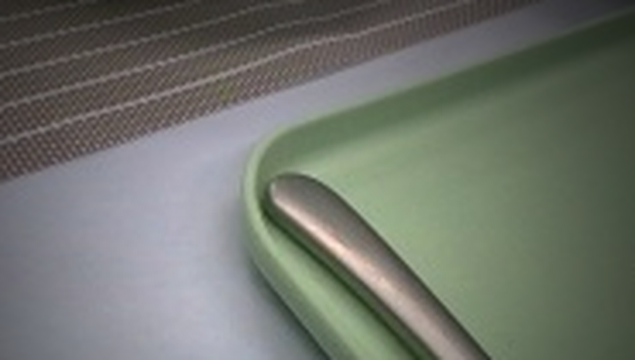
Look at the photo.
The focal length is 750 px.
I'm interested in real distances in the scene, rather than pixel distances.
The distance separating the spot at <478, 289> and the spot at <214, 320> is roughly 2.5 in.
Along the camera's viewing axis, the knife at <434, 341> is 6.4 in out.
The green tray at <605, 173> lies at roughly 9.1 in from the camera.
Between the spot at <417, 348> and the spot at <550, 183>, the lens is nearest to the spot at <417, 348>.
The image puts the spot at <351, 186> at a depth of 7.8 in.
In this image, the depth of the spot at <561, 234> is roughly 8.1 in.
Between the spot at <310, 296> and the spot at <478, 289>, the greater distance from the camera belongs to the spot at <478, 289>.
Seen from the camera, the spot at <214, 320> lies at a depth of 6.3 in.
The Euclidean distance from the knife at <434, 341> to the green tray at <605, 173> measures 3.9 in.
